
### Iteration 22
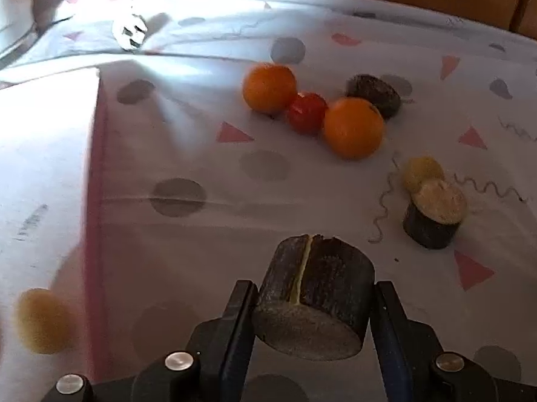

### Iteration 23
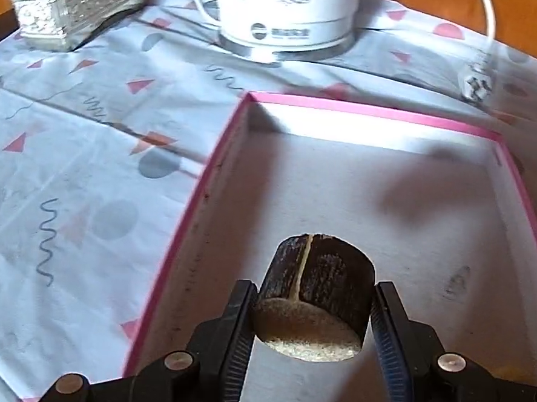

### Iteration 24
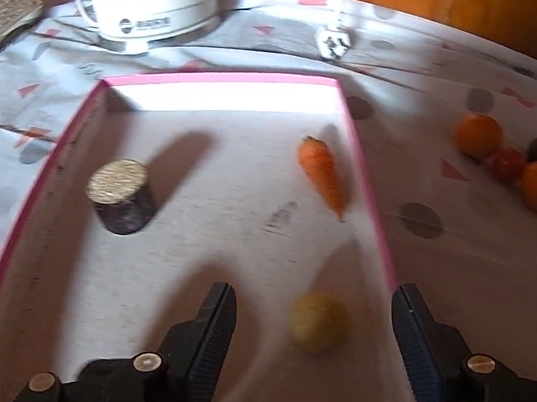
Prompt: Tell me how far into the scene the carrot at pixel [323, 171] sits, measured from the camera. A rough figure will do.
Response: 9 in

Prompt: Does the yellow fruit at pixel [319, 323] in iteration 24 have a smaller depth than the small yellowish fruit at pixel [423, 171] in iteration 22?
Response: yes

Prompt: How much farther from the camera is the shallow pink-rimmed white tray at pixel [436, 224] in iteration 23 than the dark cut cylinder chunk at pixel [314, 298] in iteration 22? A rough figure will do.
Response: 5 in

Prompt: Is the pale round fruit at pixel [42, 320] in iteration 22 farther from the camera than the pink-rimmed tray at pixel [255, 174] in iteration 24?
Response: no

